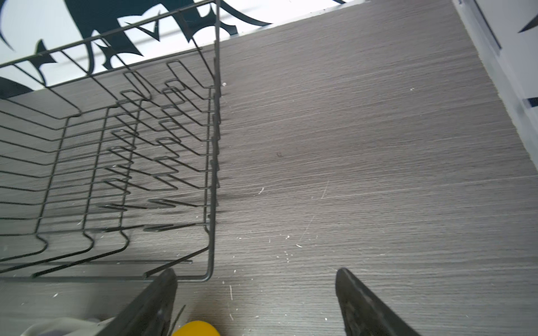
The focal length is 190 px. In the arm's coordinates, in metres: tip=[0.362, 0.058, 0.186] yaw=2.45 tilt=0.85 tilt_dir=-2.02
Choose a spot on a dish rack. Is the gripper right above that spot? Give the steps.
Dish rack: pixel (109, 140)
Spot straight below the gripper: (294, 256)
Gap right in the picture ≈ -0.359 m
Gap up in the picture ≈ 0.196 m
Picture right, in the arm's axes = (cos(yaw), sin(yaw)) = (cos(2.45), sin(2.45)) = (-0.770, 0.638)
Picture up, in the arm's axes = (-sin(yaw), cos(yaw)) = (-0.638, -0.770)
Move = gap right · picture right + gap up · picture up = -0.359 · (-0.770, 0.638) + 0.196 · (-0.638, -0.770) = (0.151, -0.380) m
Goal = tip + move = (0.362, 0.058) + (0.151, -0.380) = (0.513, -0.322) m
Length of the move = √(0.151² + (-0.380)²) = 0.409 m
Lined up (within 0.02 m)? 0.409 ≥ 0.02, so no
